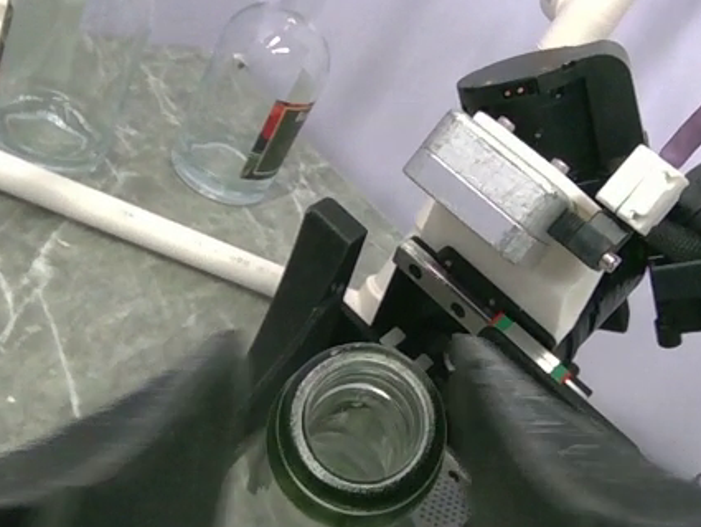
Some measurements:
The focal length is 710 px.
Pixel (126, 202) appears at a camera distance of 22.4 in.
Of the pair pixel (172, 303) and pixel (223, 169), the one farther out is pixel (223, 169).
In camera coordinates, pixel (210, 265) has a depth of 21.0 in.
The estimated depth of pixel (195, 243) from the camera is 20.8 in.
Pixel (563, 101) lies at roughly 10.4 in from the camera.
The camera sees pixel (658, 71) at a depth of 24.6 in.
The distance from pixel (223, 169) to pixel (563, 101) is 15.5 in.
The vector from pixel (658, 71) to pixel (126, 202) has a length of 18.6 in.
